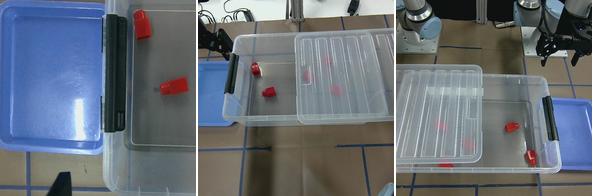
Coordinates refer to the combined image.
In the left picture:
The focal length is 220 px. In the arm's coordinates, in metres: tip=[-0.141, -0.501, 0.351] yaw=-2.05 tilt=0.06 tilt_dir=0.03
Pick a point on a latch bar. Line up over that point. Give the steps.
Latch bar: at (113, 74)
Where the gripper would land: (133, 111)
Offset right in the picture ≈ -0.032 m
Offset up in the picture ≈ 0.079 m
Picture right, in the arm's axes = (cos(yaw), sin(yaw)) = (cos(-2.05), sin(-2.05)) = (-0.461, -0.887)
Picture up, in the arm's axes = (-sin(yaw), cos(yaw)) = (0.887, -0.461)
Move = offset right × picture right + offset up × picture up = -0.032 × (-0.461, -0.887) + 0.079 × (0.887, -0.461) = (0.085, -0.008) m
New position = tip + move = (-0.141, -0.501) + (0.085, -0.008) = (-0.056, -0.509) m
Distance to move = √(0.085² + (-0.008)²) = 0.085 m
Lined up already (within 0.02 m)? 0.085 ≥ 0.02, so no
